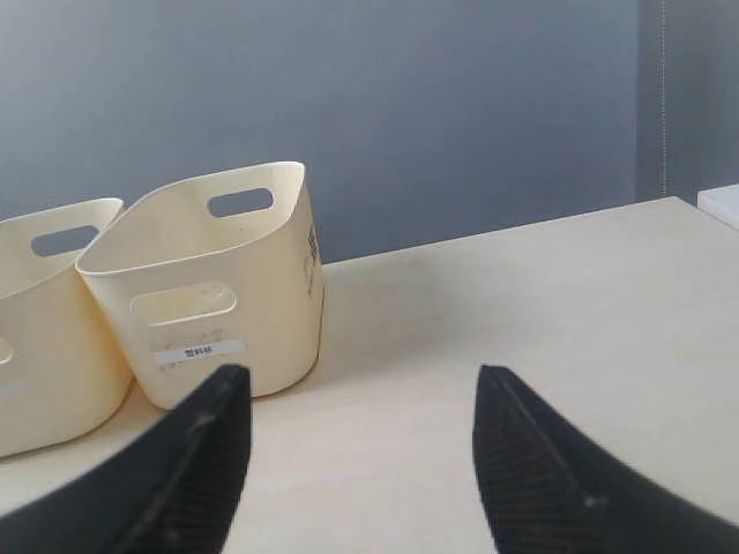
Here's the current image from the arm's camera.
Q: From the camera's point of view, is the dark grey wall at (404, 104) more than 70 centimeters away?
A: Yes.
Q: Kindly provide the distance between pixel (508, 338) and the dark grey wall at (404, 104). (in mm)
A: Roughly 534 millimeters.
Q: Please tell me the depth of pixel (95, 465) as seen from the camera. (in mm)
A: Roughly 448 millimeters.
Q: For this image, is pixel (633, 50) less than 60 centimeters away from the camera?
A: No.
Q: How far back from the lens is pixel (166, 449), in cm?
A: Roughly 8.3 centimeters.
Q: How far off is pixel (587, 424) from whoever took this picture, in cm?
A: Roughly 38.5 centimeters.
